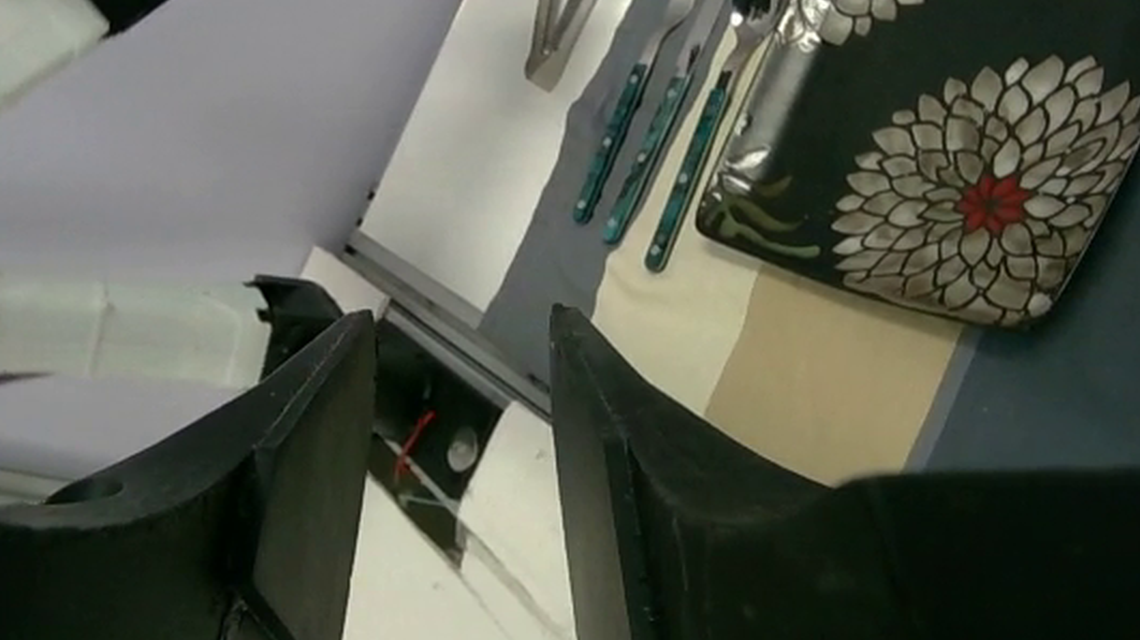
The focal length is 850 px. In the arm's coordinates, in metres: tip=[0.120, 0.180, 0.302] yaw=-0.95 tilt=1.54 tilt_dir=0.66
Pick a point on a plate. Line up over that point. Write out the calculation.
Plate: at (952, 95)
Where the gripper would land: (1075, 578)
Offset right in the picture ≈ 0.031 m (measured in the arm's xy plane; from this camera angle, the point appears left of the landing spot)
Offset up in the picture ≈ 0.207 m
Picture right, in the arm's axes = (cos(yaw), sin(yaw)) = (cos(-0.95), sin(-0.95)) = (0.582, -0.813)
Picture up, in the arm's axes = (-sin(yaw), cos(yaw)) = (0.813, 0.582)
Move = offset right * picture right + offset up * picture up = 0.031 * (0.582, -0.813) + 0.207 * (0.813, 0.582) = (0.186, 0.095) m
Target = tip + move = (0.120, 0.180) + (0.186, 0.095) = (0.306, 0.275) m
Distance to move = sqrt(0.186^2 + 0.095^2) = 0.209 m
Lined up to begin with (within 0.02 m)? 0.209 >= 0.02, so no
